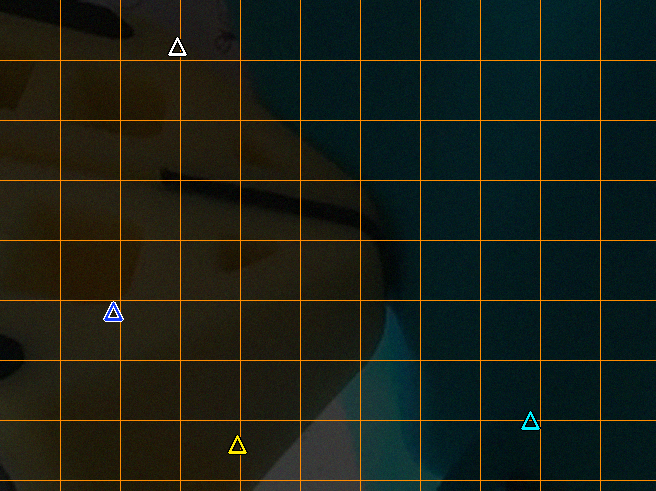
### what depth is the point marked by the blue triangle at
Looks like 7.6 cm.

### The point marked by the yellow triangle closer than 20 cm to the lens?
Yes.

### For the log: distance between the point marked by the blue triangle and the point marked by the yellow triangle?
Best guess: 1.9 cm.

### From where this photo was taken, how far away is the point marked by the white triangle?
It's roughly 10.4 cm from the lens.

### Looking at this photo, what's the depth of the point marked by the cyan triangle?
Approximately 8.6 cm.

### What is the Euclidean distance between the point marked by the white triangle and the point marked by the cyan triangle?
That's roughly 5.5 cm.

